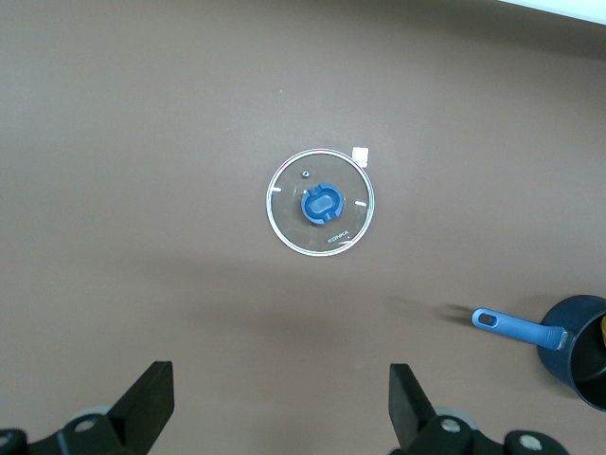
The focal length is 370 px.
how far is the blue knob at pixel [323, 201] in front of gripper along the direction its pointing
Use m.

0.381

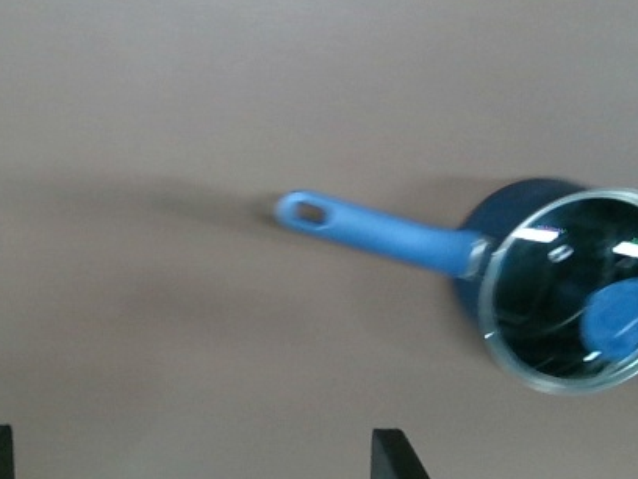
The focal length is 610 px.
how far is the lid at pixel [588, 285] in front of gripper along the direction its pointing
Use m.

0.305

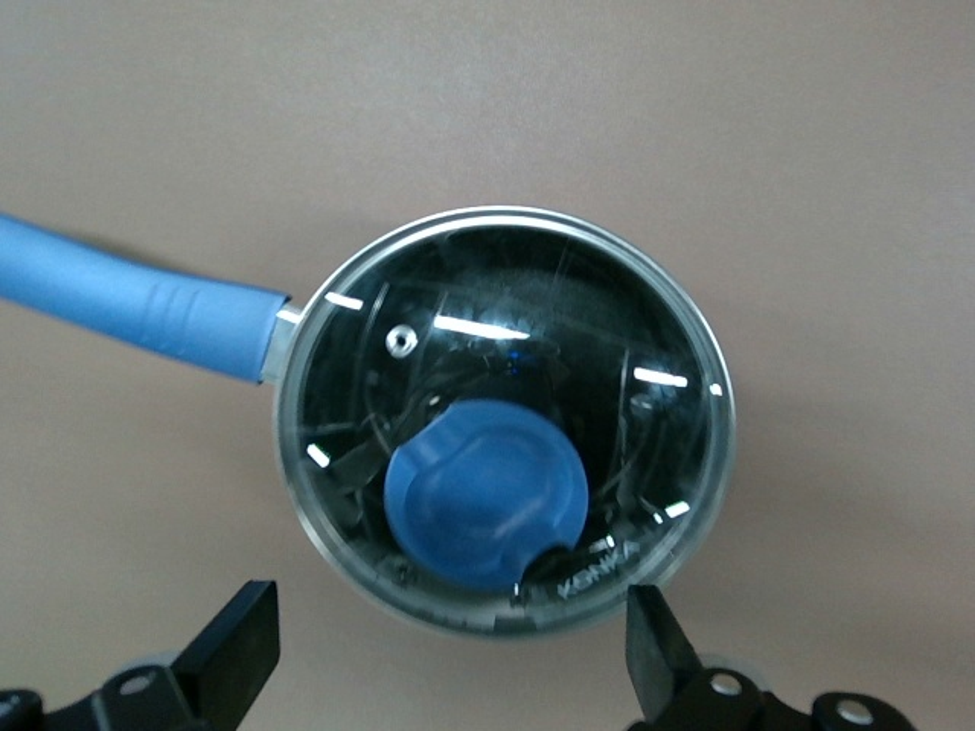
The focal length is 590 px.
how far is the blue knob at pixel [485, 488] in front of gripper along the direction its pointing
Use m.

0.016

